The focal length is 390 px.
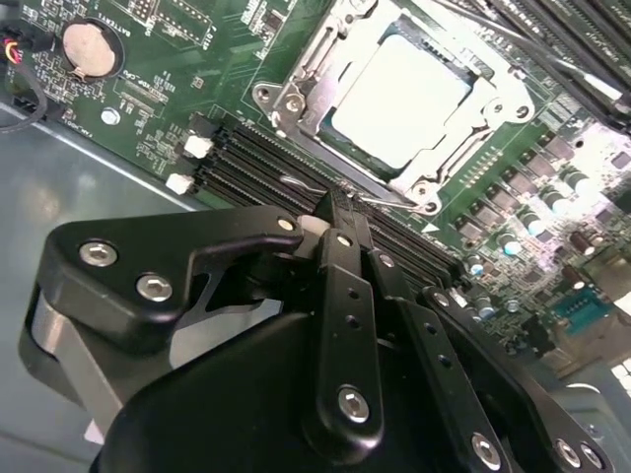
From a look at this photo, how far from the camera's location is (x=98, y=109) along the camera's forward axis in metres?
0.171

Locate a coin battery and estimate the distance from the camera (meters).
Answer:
(84, 47), 0.152 meters

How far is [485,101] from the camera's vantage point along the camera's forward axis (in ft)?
0.510

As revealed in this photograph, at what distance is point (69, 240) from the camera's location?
0.228ft

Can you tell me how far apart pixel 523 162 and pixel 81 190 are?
7.80 inches

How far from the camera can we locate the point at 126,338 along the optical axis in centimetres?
6.6

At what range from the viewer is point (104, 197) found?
0.575 feet

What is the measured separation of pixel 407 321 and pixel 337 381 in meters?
0.033

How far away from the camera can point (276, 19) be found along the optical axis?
14.9 centimetres

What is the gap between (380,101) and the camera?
6.13 inches

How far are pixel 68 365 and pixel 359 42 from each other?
136 mm

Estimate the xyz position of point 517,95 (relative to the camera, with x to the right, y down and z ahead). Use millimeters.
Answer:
(83, -57, 158)

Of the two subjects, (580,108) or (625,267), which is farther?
(625,267)

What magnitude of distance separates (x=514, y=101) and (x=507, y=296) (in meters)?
0.111

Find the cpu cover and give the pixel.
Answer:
(490,94)

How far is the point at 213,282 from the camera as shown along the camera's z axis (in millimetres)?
94

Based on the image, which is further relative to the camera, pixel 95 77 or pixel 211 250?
pixel 95 77

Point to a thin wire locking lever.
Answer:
(307,183)

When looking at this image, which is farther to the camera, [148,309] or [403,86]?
[403,86]

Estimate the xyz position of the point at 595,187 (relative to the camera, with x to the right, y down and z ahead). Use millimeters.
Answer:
(131, -22, 179)
